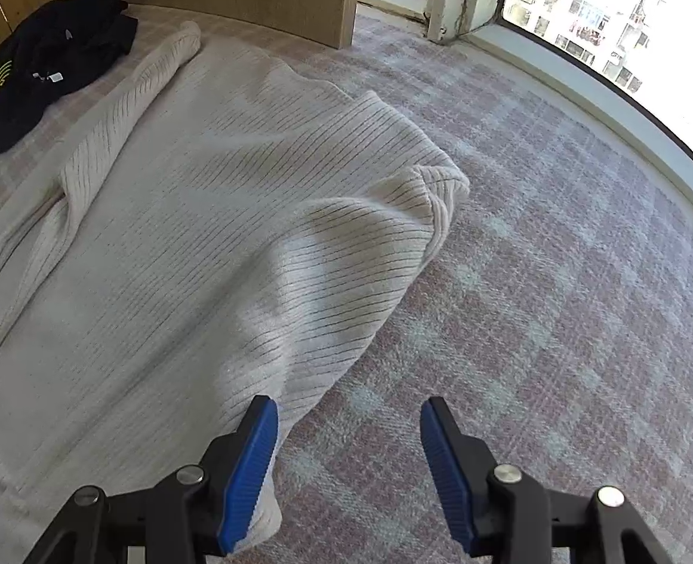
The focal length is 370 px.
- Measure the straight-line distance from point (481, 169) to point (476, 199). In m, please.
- 0.032 meters
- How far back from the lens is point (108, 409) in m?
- 0.173 meters
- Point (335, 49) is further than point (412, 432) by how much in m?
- 0.138 meters
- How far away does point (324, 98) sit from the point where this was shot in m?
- 0.271 meters
